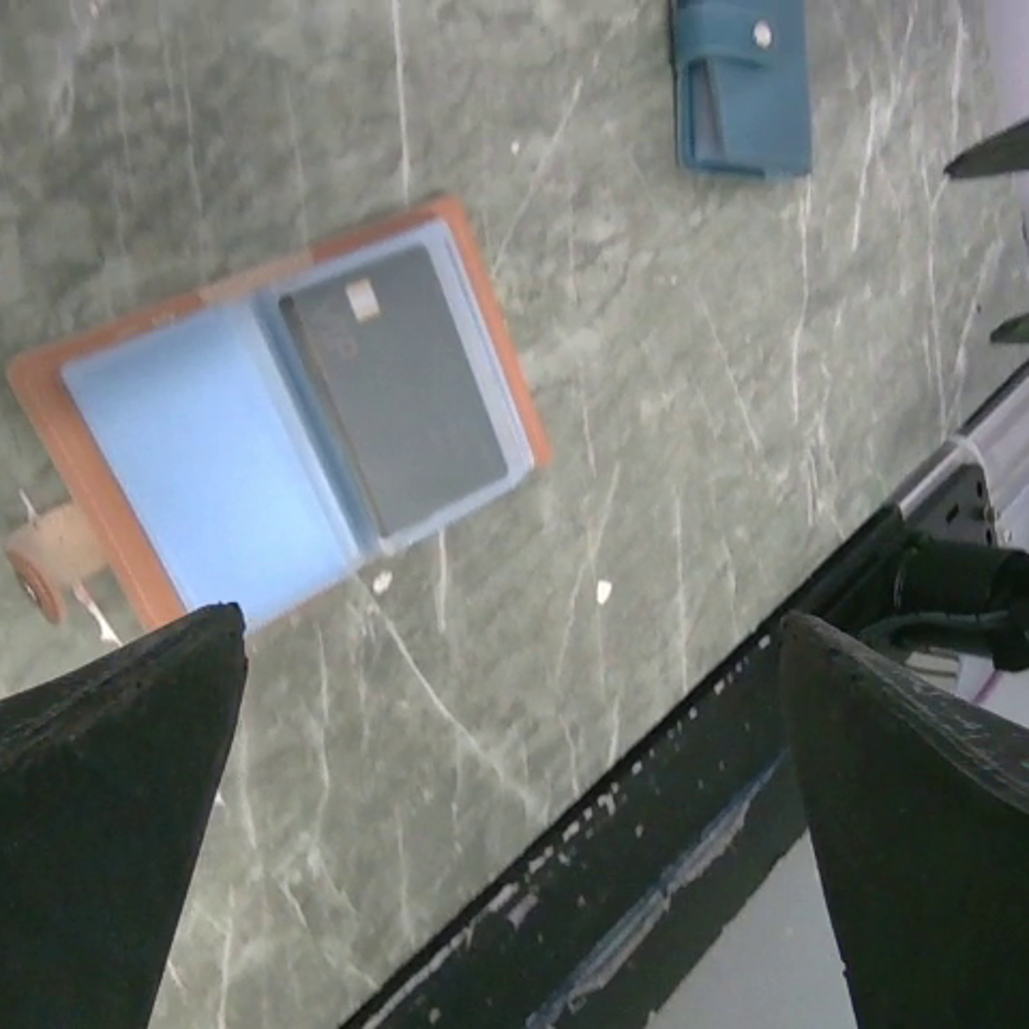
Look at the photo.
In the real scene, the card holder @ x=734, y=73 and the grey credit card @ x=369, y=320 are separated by 20.5cm, point to point.
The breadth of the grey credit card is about 5.3cm.
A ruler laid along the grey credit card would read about 8.5cm.
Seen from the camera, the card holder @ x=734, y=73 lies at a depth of 38.9cm.
